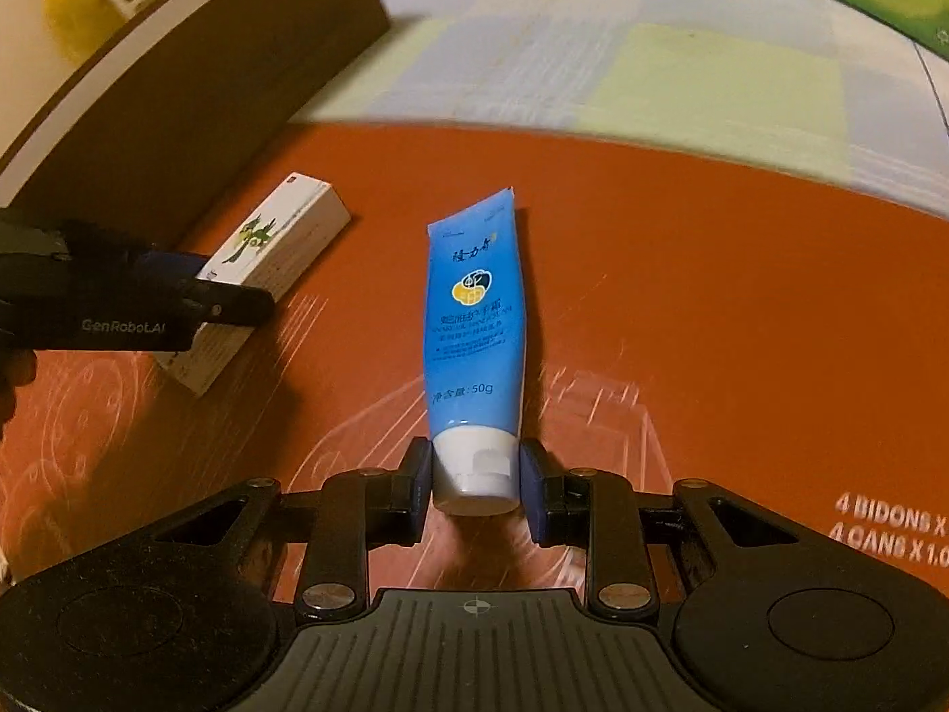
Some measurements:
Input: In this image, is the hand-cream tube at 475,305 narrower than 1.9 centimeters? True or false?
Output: False.
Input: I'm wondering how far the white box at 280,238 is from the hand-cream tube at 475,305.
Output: Approximately 4.9 inches.
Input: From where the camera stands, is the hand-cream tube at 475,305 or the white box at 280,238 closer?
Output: The nearer one is the hand-cream tube.
